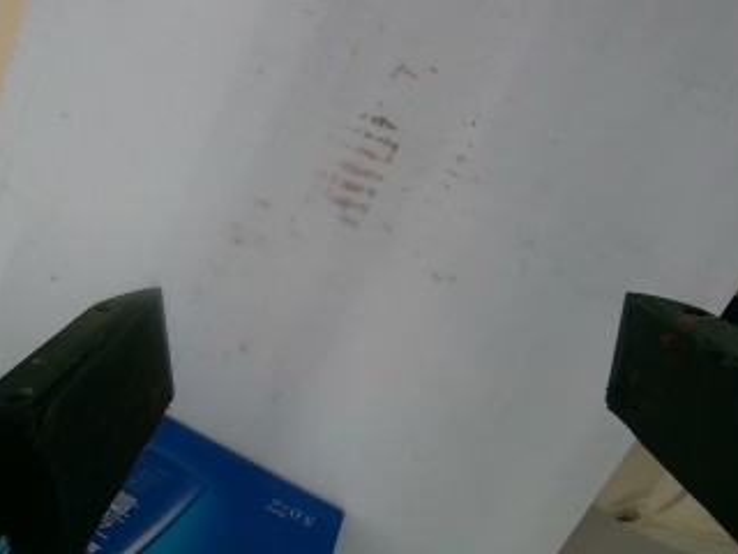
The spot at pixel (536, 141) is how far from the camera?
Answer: Approx. 32.7 centimeters
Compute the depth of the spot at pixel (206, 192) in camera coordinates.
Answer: Approx. 33.6 centimeters
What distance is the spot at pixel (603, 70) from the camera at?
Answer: Approx. 32.0 centimeters
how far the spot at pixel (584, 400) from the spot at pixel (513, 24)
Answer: Approx. 24.7 centimeters
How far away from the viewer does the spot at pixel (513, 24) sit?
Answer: Approx. 32.0 centimeters
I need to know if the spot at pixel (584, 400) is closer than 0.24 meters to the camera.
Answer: No
